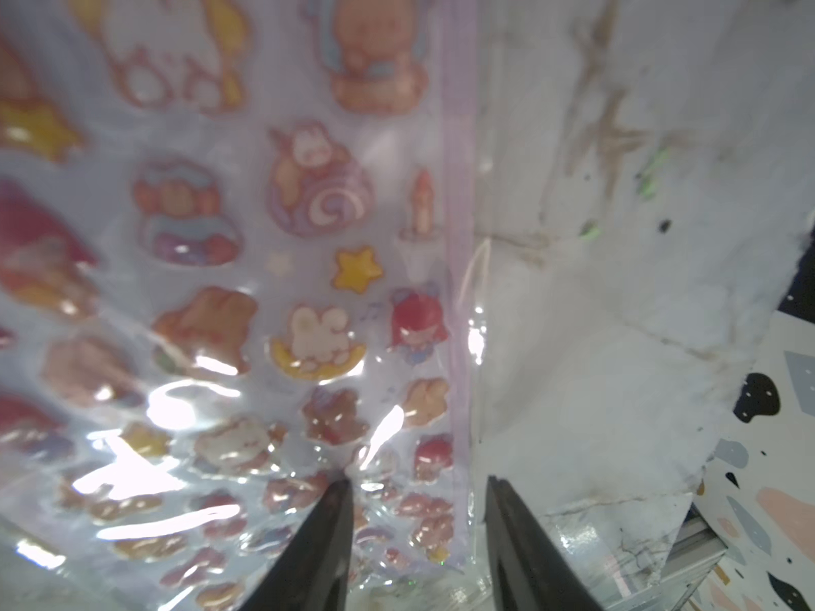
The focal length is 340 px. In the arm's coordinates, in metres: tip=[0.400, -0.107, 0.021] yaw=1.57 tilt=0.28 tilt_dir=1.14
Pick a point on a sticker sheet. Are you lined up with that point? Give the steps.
Sticker sheet: at (204, 168)
Where the gripper would land: (416, 478)
Gap right in the picture ≈ -0.030 m
Gap up in the picture ≈ 0.083 m
Picture right, in the arm's axes = (cos(yaw), sin(yaw)) = (cos(1.57), sin(1.57)) = (0.001, 1.000)
Picture up, in the arm's axes = (-sin(yaw), cos(yaw)) = (-1.000, 0.001)
Move = gap right * picture right + gap up * picture up = -0.030 * (0.001, 1.000) + 0.083 * (-1.000, 0.001) = (-0.083, -0.030) m
Target = tip + move = (0.400, -0.107) + (-0.083, -0.030) = (0.317, -0.137) m
Distance to move = sqrt((-0.083)^2 + (-0.030)^2) = 0.088 m
Lined up (within 0.02 m)? 0.088 >= 0.02, so no
